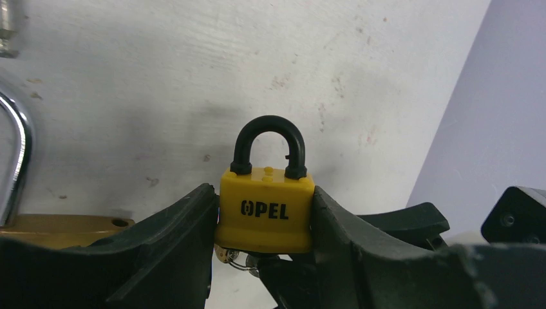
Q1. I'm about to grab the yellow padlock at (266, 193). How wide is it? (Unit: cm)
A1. 4.2 cm

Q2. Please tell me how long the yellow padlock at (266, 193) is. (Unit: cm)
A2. 6.3 cm

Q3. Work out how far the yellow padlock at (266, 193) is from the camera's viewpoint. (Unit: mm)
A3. 124 mm

